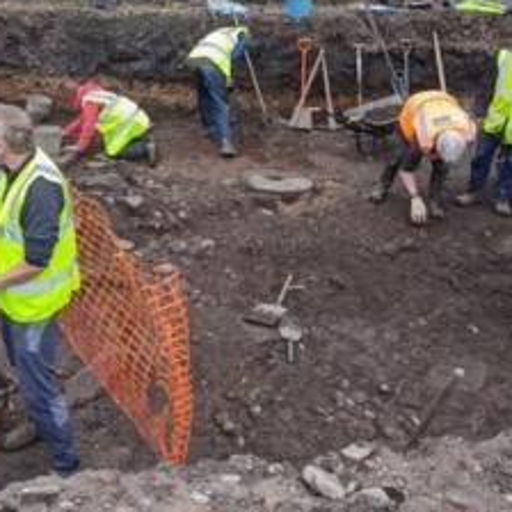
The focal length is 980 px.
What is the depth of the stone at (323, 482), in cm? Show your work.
Opposite edges: (300, 472), (346, 494)
Actual size ≈ 22.8 cm
Size in pixels = sqrt((346 - 300)^2 + (494 - 472)^2) = 51 px
Depth = focal length * actual size / size in pixels = 980 * 22.8 / 51 = 438.1 cm
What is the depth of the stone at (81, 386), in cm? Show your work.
Opposite edges: (66, 402), (100, 384)
Actual size ≈ 23.3 cm
Size in pixels = sqrt((100 - 66)^2 + (402 - 384)^2) = 38 px
Depth = focal length * actual size / size in pixels = 980 * 23.3 / 38 = 600.9 cm
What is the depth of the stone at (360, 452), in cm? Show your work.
Opposite edges: (339, 450), (374, 450)
Actual size ≈ 17.1 cm
Size in pixels = 374 - 339 = 35 px
Depth = focal length * actual size / size in pixels = 980 * 17.1 / 35 = 478.8 cm
